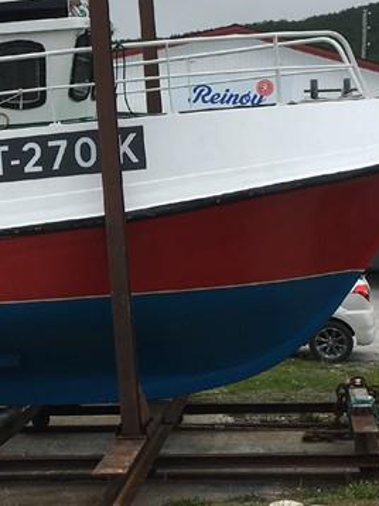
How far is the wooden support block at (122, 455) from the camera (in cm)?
753.5
